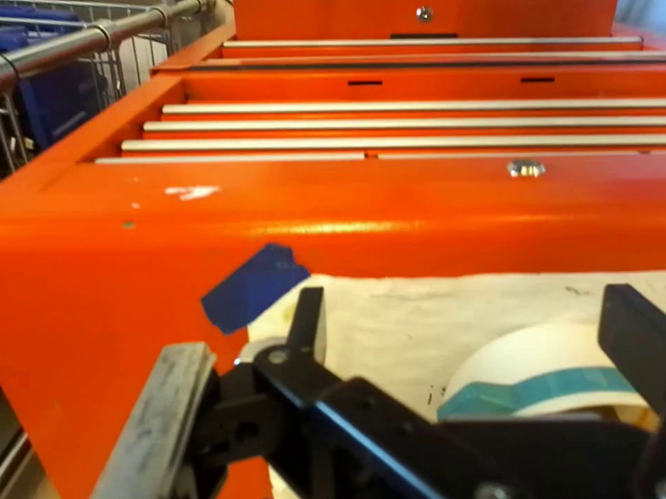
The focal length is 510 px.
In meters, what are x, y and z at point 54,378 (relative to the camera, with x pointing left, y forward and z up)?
(0.156, 0.300, -0.073)

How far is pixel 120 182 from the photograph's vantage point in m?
0.279

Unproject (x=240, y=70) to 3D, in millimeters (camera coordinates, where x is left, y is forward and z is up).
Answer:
(91, 513, 177)

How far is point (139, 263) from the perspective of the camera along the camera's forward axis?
0.835 feet

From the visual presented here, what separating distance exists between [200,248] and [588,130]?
11.31 inches

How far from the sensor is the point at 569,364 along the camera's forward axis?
22.4 centimetres

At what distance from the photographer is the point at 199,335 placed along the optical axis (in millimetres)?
278

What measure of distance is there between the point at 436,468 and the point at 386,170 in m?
0.217

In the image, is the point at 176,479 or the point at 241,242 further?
the point at 241,242

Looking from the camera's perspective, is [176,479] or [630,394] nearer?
[176,479]

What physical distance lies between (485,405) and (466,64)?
1.301ft

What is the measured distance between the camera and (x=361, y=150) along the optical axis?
334mm

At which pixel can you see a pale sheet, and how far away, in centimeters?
(402, 312), 26.3 centimeters

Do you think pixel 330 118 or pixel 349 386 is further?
pixel 330 118

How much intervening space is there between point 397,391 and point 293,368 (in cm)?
19.6

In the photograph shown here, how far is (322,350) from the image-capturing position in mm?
149

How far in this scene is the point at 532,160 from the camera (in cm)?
27.3

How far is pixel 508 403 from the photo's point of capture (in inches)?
8.57
